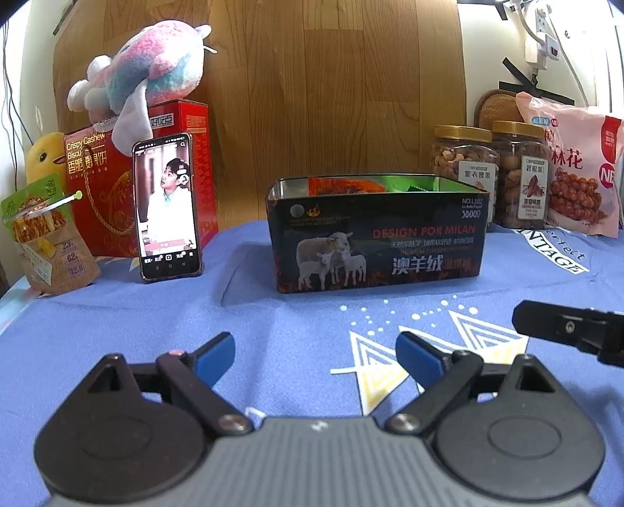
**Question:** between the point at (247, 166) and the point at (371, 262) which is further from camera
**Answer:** point at (247, 166)

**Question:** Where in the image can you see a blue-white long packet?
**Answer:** Not in the image

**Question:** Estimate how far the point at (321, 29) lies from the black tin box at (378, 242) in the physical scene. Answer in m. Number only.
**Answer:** 0.348

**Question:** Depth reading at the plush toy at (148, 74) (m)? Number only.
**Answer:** 0.229

